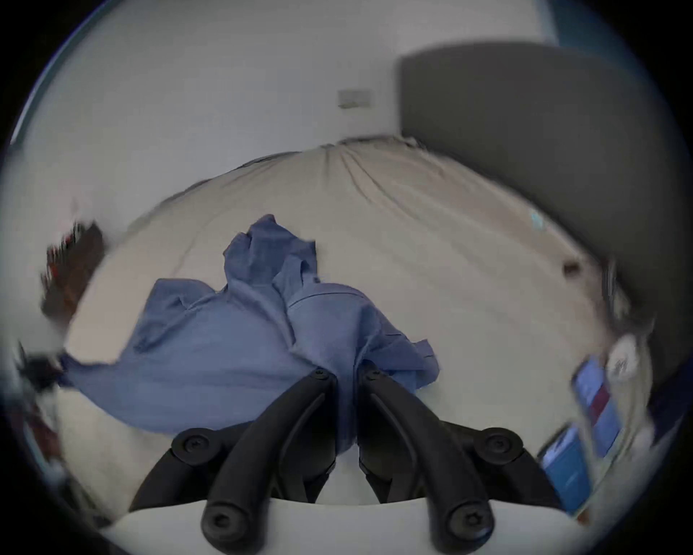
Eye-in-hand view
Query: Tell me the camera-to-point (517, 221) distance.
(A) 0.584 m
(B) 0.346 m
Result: B
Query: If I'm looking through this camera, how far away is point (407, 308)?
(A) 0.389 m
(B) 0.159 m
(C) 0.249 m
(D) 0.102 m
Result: C
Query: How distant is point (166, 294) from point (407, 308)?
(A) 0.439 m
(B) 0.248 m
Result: A
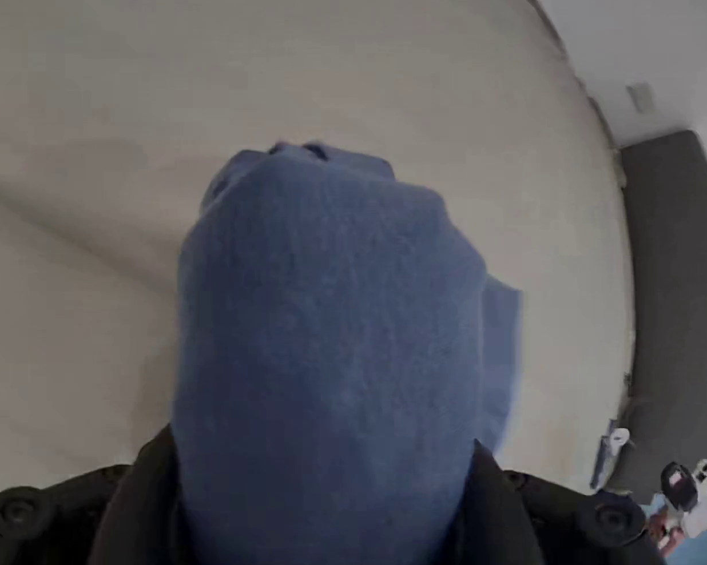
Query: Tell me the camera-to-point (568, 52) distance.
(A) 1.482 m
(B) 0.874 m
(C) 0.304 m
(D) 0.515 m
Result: B
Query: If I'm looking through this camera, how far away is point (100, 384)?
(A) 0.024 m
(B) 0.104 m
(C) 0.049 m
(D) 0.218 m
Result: B
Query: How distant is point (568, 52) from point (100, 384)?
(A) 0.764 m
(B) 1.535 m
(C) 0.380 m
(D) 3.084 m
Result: B
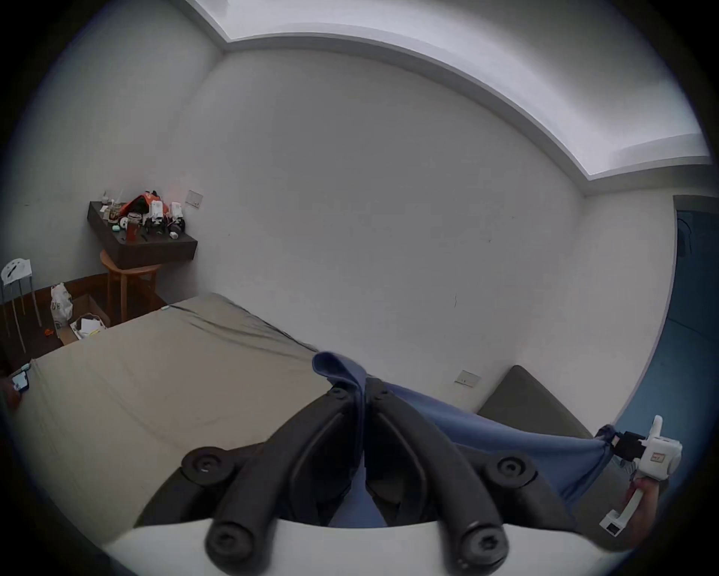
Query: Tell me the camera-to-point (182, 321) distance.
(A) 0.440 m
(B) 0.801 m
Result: B
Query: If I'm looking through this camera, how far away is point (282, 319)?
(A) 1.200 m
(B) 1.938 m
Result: A
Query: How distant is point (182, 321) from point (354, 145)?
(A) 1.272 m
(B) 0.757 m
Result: A
